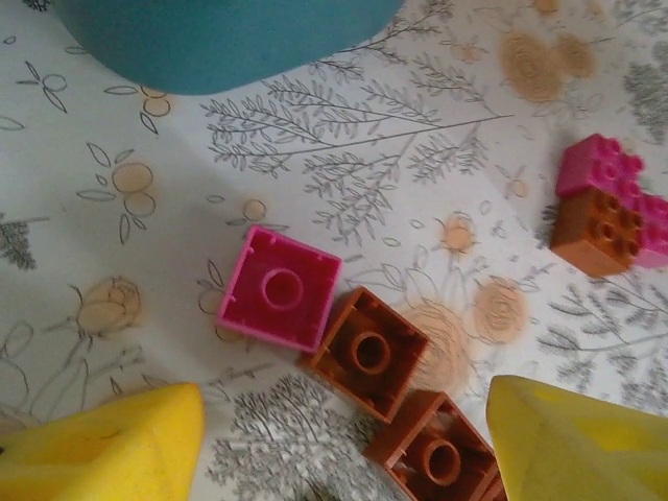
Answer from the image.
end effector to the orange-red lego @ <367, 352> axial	40mm
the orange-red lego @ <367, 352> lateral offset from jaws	Right: 8mm
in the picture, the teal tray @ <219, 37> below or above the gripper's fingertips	Above
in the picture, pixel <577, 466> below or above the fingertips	Below
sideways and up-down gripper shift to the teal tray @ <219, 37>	Left: 35mm, up: 76mm
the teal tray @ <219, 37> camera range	114mm
